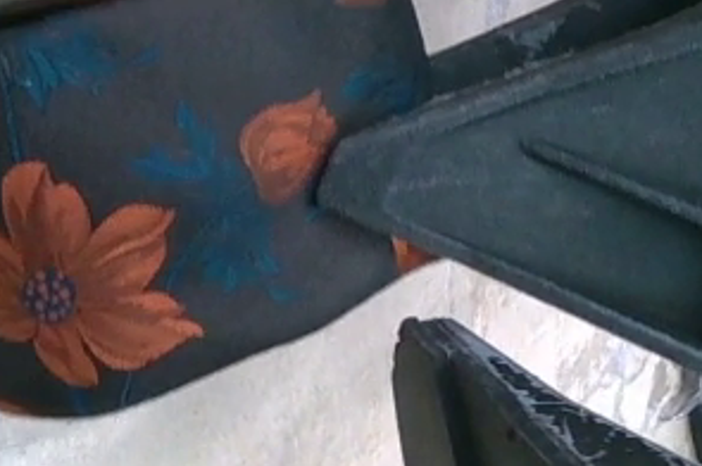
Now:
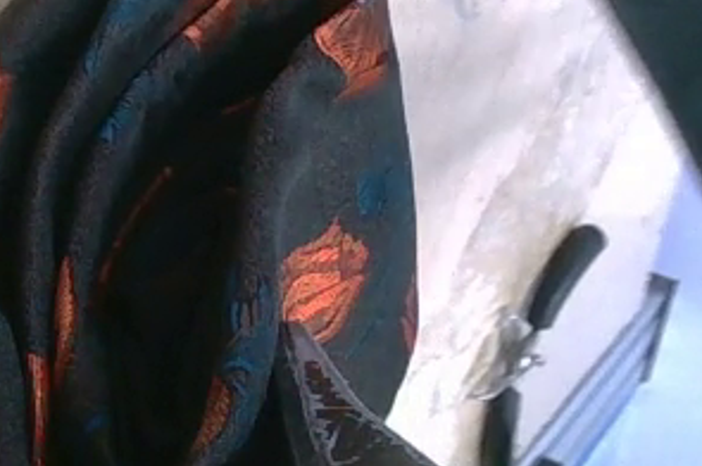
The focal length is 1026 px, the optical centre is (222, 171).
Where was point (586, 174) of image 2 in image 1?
out of view
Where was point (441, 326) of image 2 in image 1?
[596, 359]
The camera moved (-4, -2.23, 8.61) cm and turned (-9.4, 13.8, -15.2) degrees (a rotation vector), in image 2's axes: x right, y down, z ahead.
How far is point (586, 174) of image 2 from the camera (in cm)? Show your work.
In image 1: out of view, so can't triangulate
Estimated depth ≈ 41.7 cm
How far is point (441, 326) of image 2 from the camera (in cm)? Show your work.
In image 1: (596, 359)
Lens distortion: small
With the camera's turn undone = (596, 359) rotated by (9.4, -13.8, 15.2) degrees = (296, 238)
Parallax in x = 296 - 441 = -145 px
Pixels from centre = 296 - 222 = 74 px
Depth = (focal length * move right - pixels from centre * move ahead) / parallax = (1026 * (-4) - 74 * 8.61) / (-145) = (-4104 - 637.14) / (-145) = -4741.14 / (-145) = 32.7 cm
